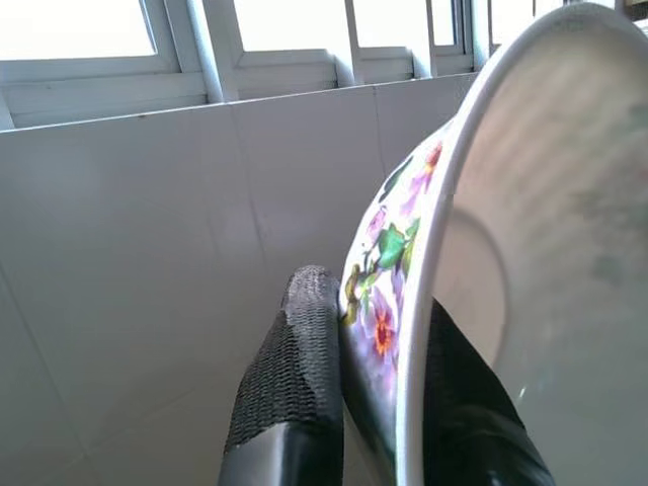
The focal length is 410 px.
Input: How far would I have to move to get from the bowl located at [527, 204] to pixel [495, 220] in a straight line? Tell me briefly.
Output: About 0.4 inches apart.
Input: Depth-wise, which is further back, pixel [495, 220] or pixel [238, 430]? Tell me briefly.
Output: Pixel [495, 220] sits farther back.
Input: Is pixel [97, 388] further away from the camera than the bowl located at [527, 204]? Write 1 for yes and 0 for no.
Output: 1
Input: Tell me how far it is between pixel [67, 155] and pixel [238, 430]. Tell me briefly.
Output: I'd say 11.3 inches.
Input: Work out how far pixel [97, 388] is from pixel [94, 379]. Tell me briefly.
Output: roughly 0.3 inches
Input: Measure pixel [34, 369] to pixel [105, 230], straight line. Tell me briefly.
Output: ~4.2 inches
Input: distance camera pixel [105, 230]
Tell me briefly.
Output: The depth is 11.9 inches.
